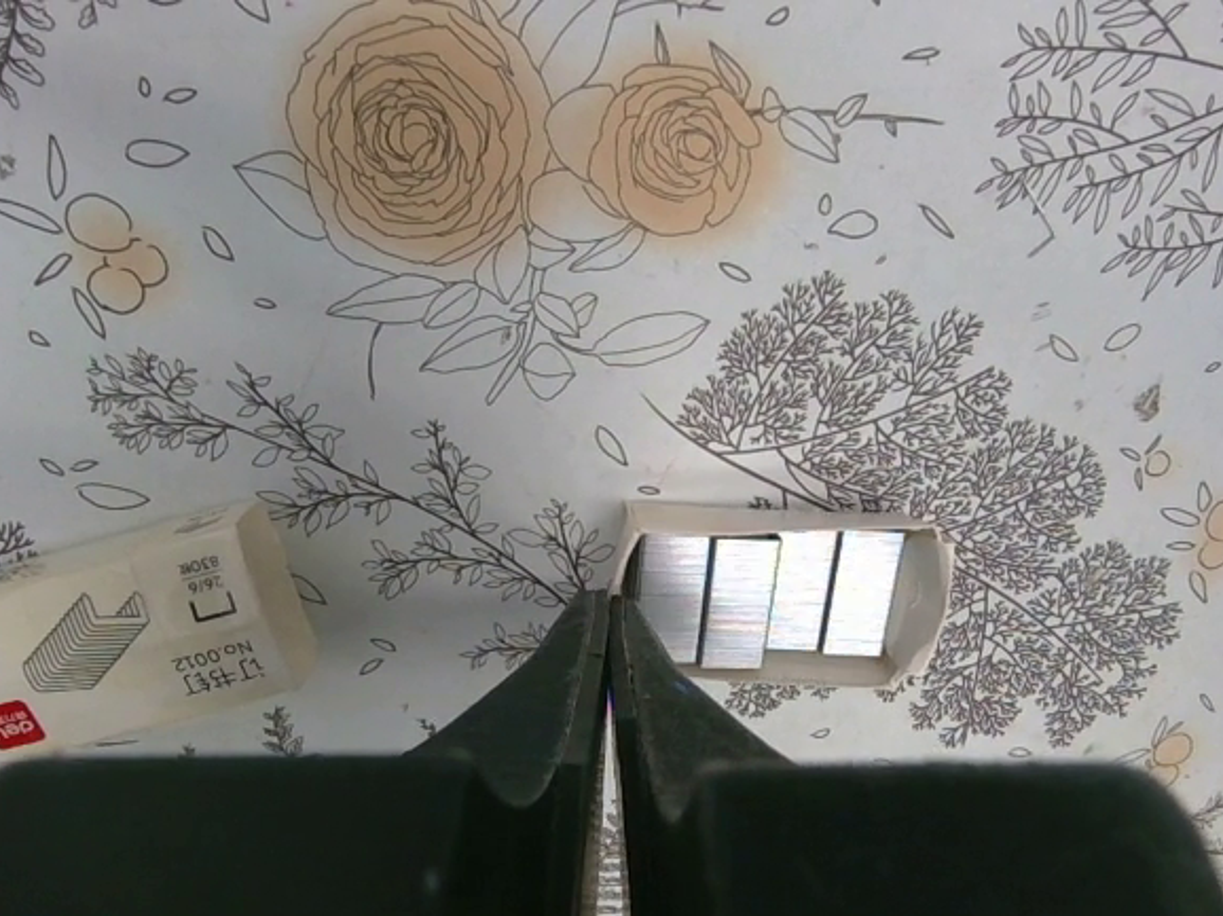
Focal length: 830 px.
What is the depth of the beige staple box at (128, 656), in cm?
14.0
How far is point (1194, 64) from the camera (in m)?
0.140
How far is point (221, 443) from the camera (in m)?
0.142
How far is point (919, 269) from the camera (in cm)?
14.7
